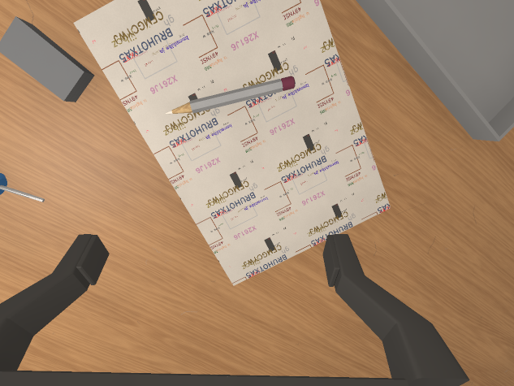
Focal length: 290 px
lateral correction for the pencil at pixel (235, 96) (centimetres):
right: 0.4
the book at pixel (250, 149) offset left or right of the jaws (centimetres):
right: 1.4
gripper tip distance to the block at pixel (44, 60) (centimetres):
18.6
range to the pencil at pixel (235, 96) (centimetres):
19.9
